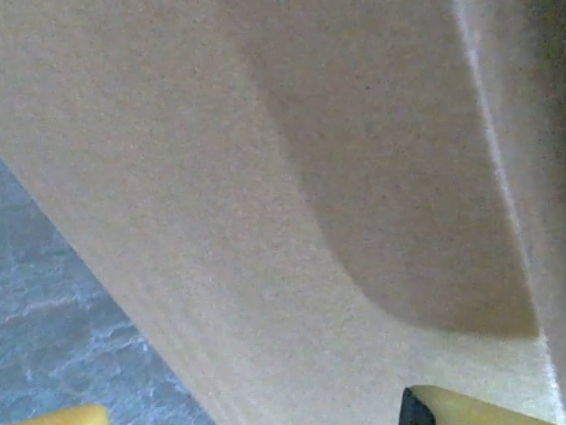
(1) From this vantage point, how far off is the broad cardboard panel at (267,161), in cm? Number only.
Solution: 8.3
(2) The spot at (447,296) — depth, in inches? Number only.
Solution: 3.2
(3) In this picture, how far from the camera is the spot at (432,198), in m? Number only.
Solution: 0.070
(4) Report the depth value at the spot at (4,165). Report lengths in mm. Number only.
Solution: 152
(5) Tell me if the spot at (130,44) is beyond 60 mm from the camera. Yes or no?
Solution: yes
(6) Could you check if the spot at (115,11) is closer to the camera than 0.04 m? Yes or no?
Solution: no
